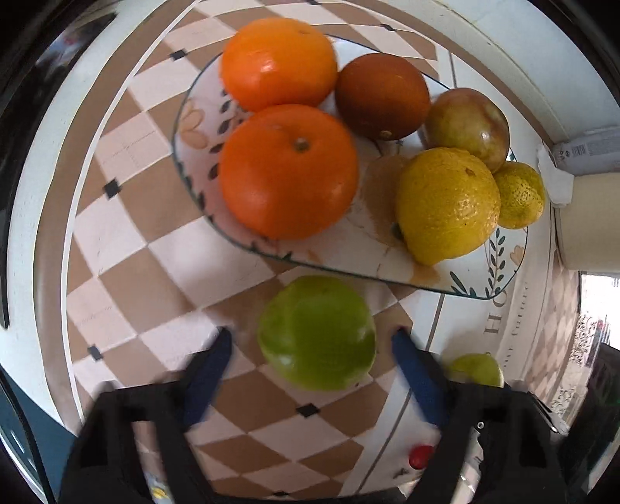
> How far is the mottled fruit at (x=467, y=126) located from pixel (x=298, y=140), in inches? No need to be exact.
Around 4 inches.
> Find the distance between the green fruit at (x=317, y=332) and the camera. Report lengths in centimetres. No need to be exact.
Around 9 centimetres.
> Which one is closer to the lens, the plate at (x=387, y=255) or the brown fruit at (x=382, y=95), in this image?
The brown fruit.
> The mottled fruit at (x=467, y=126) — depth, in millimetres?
Around 98 millimetres.
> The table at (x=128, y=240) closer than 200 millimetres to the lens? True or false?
True.
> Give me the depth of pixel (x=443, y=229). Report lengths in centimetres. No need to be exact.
Around 10 centimetres.
